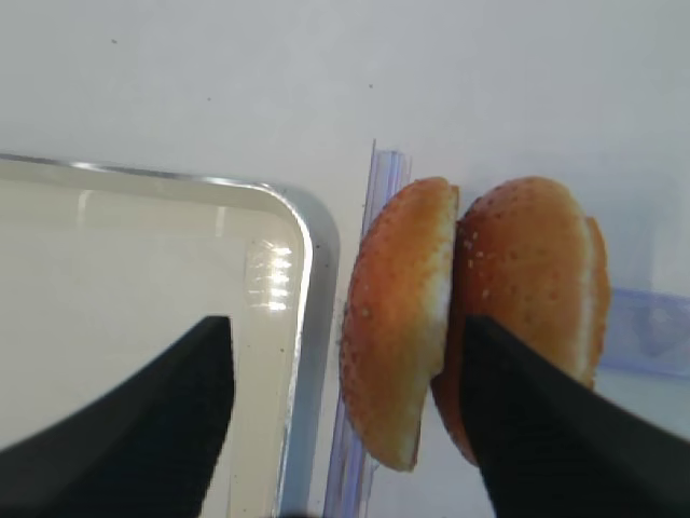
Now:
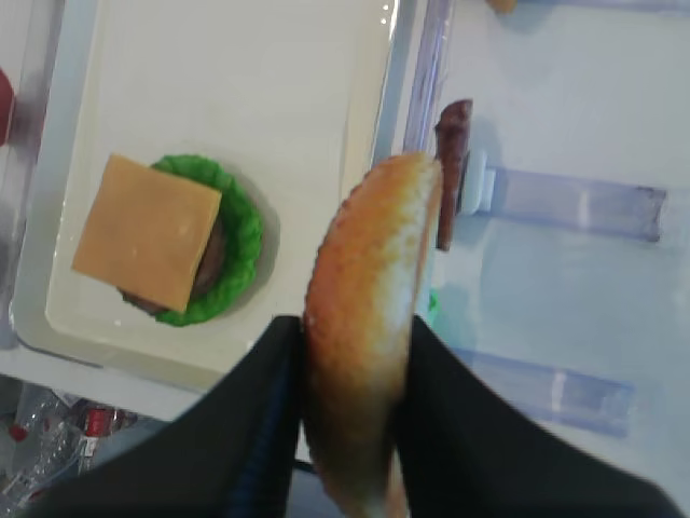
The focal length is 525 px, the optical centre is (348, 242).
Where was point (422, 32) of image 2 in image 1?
[335, 394]
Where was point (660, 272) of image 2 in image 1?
out of view
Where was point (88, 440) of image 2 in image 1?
out of view
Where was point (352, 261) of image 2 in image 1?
moved
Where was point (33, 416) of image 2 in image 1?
out of view
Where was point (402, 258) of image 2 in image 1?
moved
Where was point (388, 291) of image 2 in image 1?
moved
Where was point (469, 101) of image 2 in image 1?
out of view
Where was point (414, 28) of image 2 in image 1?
[323, 386]
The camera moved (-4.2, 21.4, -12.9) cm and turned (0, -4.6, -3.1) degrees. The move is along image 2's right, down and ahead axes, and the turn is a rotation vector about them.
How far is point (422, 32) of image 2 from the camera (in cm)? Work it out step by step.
Match in image 1: (335, 394)
Lens distortion: small
Without the rotation = (335, 394) rotated by (0, 4.6, 3.1) degrees = (369, 394)
Parallax in y = 394 - 32 = 362 px
Pixels from centre = 394 - 242 = 152 px
Depth = (focal length * move down - pixels from centre * move ahead) / parallax = (525 * 21.4 - 152 * (-12.9)) / 362 = (11235 - (-1960.8)) / 362 = 13195.8 / 362 = 36.5 cm
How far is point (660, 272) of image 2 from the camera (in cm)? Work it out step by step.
Match in image 1: out of view, so can't triangulate
Depth: about 33.0 cm
